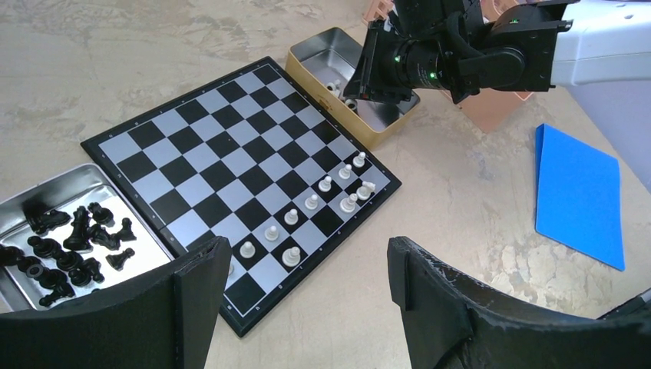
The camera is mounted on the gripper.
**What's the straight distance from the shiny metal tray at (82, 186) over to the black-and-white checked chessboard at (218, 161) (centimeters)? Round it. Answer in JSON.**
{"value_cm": 14}

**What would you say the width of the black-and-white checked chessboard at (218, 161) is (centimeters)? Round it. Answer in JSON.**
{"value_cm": 28}

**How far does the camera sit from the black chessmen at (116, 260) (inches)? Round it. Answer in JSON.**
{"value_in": 13}

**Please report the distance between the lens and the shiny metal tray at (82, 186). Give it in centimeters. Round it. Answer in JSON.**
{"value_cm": 35}

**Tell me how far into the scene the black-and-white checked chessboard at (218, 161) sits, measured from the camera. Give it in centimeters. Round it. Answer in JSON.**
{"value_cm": 40}

